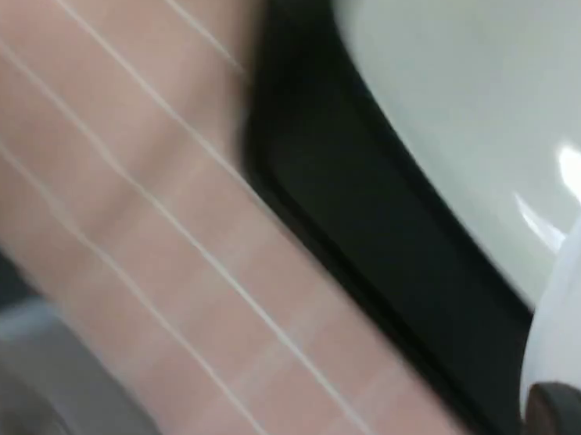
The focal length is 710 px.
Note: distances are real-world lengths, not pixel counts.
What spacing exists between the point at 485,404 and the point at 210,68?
8.47 inches

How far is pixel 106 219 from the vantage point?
1.238 feet

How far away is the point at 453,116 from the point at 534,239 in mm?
70

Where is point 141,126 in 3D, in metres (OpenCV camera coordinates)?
(-0.077, -0.047, 0.374)

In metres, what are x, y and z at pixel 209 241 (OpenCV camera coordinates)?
(-0.041, 0.013, 0.367)

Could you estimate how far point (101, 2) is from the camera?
1.251 ft

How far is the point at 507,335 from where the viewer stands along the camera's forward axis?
0.331 metres

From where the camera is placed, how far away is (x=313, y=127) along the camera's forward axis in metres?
0.356

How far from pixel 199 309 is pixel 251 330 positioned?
0.096 ft

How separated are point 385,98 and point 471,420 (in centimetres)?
16.0

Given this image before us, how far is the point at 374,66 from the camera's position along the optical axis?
0.344 meters

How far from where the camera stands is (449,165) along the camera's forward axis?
341 millimetres

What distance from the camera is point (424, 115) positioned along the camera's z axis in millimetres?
342

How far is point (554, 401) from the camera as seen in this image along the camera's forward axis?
9.4cm

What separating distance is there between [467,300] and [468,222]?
37 millimetres

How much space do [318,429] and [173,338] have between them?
0.088 meters

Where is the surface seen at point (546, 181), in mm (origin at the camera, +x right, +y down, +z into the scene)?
(121, -17, 332)

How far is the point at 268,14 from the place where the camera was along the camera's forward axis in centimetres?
36.0
